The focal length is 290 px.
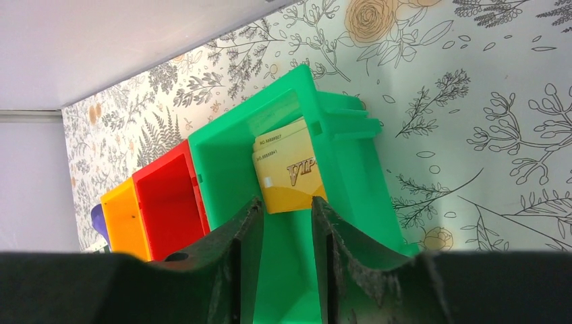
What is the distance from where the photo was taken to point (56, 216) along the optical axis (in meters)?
0.818

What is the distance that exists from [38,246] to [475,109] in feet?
3.401

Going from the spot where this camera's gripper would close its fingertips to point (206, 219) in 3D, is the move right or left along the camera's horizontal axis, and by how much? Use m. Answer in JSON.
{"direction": "left", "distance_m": 0.062}

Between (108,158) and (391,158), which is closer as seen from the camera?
(391,158)

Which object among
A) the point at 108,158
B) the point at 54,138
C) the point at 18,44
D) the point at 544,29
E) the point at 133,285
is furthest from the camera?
the point at 54,138

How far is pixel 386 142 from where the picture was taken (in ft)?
0.677

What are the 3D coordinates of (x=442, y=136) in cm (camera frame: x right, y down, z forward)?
(9.7, -1.8, 18.3)

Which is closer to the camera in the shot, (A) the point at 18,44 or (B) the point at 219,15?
(B) the point at 219,15

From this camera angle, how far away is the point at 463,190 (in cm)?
17.8

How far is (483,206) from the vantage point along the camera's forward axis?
0.173 meters

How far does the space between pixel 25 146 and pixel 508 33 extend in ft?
3.332

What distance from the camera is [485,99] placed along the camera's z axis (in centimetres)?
16.6

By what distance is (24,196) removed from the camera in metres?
0.765

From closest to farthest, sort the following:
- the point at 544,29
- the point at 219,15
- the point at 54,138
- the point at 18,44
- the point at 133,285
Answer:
the point at 133,285
the point at 544,29
the point at 219,15
the point at 18,44
the point at 54,138

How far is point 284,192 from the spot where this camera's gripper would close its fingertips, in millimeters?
87

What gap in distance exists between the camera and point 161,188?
30.9 cm

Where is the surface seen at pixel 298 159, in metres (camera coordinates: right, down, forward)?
(0.007, -0.004, 0.223)

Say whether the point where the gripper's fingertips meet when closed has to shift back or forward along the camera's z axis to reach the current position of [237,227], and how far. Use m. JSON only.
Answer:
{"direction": "back", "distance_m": 0.049}

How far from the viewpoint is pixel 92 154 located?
62.5 centimetres

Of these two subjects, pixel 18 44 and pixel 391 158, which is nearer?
pixel 391 158

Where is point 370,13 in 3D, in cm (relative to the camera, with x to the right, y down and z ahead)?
(5.8, -10.7, 20.4)

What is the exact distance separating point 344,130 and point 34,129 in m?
0.946

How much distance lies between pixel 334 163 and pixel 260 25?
0.611ft

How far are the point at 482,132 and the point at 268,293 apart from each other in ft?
0.614

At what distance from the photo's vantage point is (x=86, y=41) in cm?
31.6

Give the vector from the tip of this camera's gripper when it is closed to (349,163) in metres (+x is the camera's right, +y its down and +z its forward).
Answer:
(0.035, -0.019, 0.015)

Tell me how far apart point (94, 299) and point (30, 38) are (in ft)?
1.270
